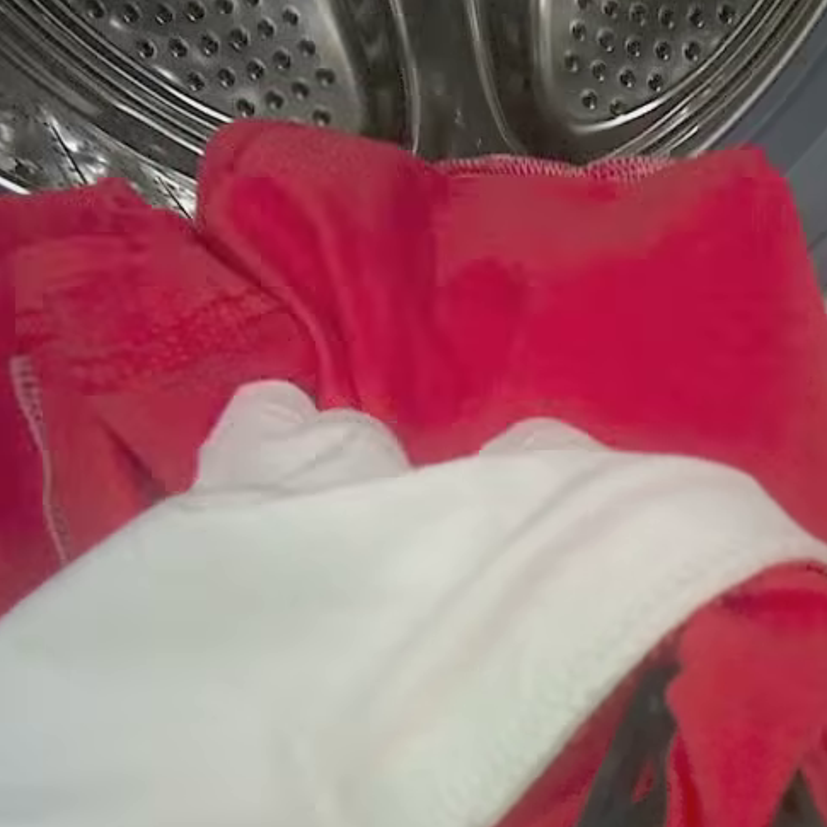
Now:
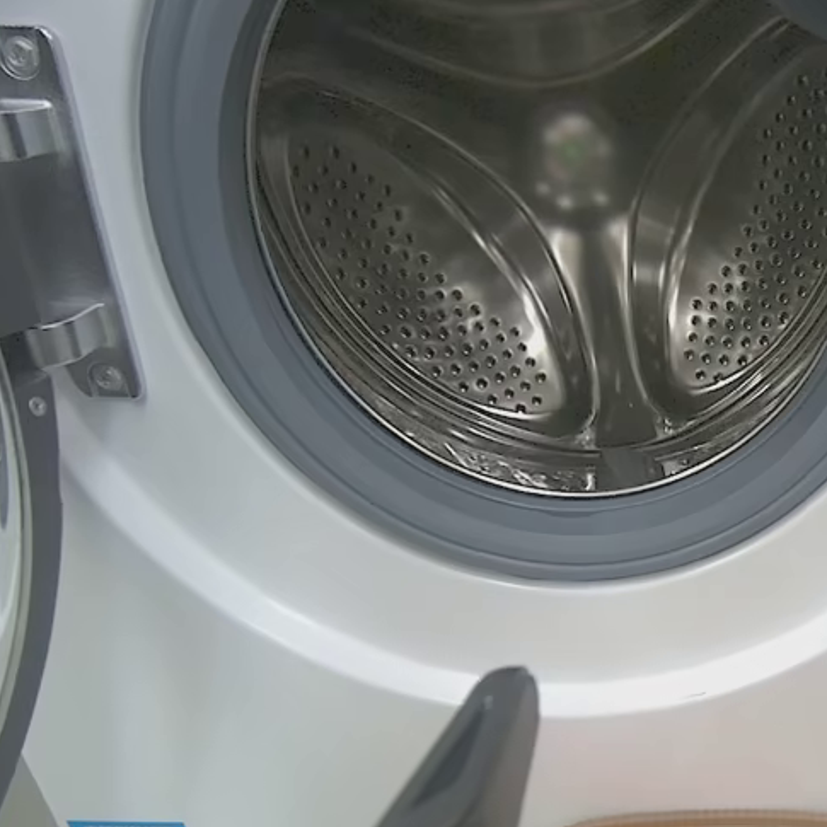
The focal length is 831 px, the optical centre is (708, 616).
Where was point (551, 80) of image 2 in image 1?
out of view
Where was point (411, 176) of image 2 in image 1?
out of view
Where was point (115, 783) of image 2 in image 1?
out of view
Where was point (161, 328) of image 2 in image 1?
out of view
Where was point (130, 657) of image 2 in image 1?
out of view
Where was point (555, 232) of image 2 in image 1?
out of view
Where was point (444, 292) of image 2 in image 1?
out of view
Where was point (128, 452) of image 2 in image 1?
out of view
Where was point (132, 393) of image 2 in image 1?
out of view
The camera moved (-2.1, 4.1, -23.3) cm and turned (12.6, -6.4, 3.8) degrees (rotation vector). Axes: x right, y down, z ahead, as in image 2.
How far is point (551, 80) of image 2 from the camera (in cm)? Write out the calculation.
Same point in image 1: out of view, so can't triangulate
Estimated depth ≈ 60.9 cm
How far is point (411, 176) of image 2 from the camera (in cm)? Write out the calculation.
Same point in image 1: out of view, so can't triangulate
Estimated depth ≈ 65.5 cm
